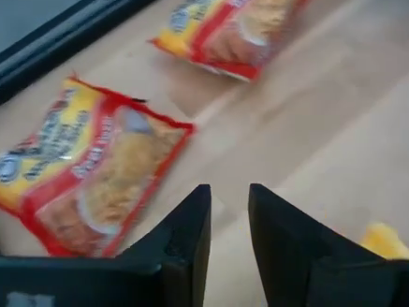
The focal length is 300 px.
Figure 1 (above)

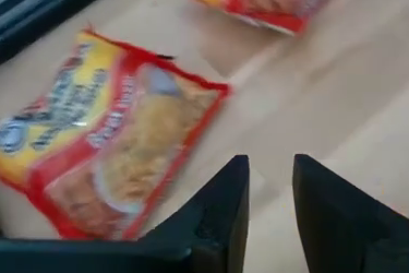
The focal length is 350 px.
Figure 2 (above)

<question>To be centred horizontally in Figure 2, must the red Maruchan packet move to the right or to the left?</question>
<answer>Right.</answer>
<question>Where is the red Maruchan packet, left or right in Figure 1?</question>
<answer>Left.</answer>
